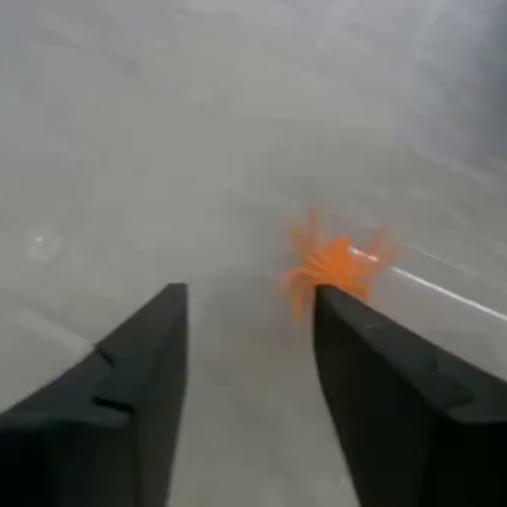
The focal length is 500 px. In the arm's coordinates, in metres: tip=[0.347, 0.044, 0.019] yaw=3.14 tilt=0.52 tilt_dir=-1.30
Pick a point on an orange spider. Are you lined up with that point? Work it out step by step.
Orange spider: at (334, 264)
Where the gripper would land: (269, 311)
Error right in the picture ≈ 0.018 m
Error up in the picture ≈ 0.013 m
Picture right, in the arm's axes = (cos(yaw), sin(yaw)) = (cos(3.14), sin(3.14)) = (-1.000, 0.002)
Picture up, in the arm's axes = (-sin(yaw), cos(yaw)) = (-0.002, -1.000)
Move = error right × picture right + error up × picture up = 0.018 × (-1.000, 0.002) + 0.013 × (-0.002, -1.000) = (-0.018, -0.013) m
Target = tip + move = (0.347, 0.044) + (-0.018, -0.013) = (0.329, 0.031) m
Distance to move = √((-0.018)² + (-0.013)²) = 0.022 m
Lined up (within 0.02 m)? 0.022 ≥ 0.02, so no
